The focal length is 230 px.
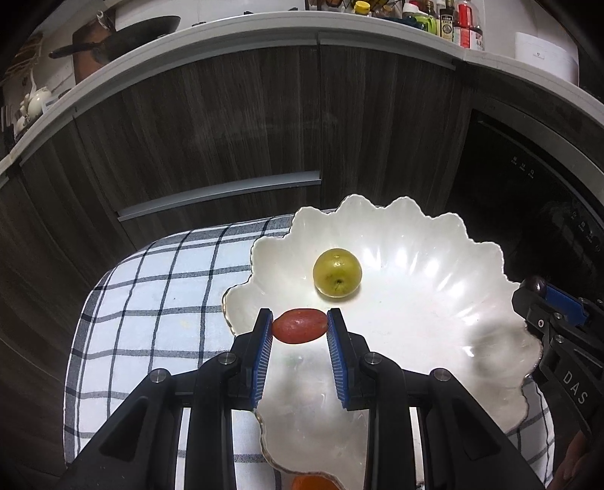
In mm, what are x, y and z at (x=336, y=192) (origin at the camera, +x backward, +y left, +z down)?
(-593, -99, -172)

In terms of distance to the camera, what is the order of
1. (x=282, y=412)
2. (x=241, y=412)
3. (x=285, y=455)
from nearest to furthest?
(x=285, y=455) → (x=282, y=412) → (x=241, y=412)

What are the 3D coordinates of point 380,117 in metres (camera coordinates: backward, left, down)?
(-0.444, -0.189, -0.327)

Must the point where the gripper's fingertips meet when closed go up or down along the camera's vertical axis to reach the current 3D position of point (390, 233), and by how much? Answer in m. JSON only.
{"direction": "up", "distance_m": 0.063}

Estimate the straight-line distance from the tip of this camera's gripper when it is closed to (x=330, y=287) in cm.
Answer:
9.1

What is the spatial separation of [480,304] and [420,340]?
8.2 cm

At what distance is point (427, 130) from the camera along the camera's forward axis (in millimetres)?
470

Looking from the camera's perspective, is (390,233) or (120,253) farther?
(120,253)

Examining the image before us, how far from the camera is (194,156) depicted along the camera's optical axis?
1.499ft

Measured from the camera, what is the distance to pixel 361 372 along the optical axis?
7.0cm

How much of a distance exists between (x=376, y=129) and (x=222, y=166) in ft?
1.228

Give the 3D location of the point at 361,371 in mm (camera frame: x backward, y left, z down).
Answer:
(-70, -21, 39)

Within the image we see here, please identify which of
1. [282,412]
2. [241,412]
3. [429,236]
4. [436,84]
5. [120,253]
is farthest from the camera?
[120,253]

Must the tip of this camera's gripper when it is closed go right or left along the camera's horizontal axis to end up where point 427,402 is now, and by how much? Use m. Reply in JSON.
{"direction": "right", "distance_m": 0.042}

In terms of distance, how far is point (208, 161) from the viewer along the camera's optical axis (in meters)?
0.475

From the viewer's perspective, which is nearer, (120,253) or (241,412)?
(241,412)

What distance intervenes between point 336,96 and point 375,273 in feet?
1.281

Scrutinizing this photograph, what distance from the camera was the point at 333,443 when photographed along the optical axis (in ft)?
0.430

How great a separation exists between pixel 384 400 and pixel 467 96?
27.16 inches

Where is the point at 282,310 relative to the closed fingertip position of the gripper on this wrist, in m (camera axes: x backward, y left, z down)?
(-0.086, 0.016, 0.016)

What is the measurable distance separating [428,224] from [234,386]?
25.5cm

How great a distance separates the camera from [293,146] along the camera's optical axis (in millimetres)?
483

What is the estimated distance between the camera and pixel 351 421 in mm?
151

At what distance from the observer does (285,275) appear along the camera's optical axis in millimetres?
229

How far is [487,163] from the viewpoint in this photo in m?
0.395

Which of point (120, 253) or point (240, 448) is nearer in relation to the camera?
point (240, 448)

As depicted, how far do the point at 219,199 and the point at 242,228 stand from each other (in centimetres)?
27.4
